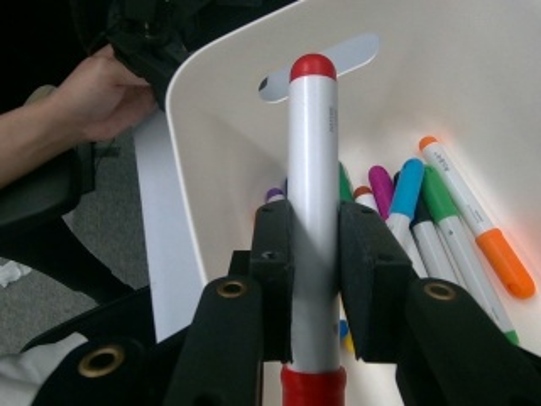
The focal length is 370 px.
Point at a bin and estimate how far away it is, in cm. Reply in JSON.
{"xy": [489, 75], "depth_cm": 21.6}
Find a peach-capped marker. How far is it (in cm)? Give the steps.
Location: (508, 266)
Endpoints: (422, 138), (528, 297)
Size in the image = √((528 - 422)² + (297 - 138)²) = 191 px
Physical size ≈ 13.0 cm
Distance from the camera = focal length · physical size / size in the image = 370 · 13.0 / 191 = 25.2 cm
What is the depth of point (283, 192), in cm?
29.5
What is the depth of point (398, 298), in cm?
7.5
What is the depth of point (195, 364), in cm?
5.3
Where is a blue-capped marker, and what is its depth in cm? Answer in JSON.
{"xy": [408, 186], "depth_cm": 25.2}
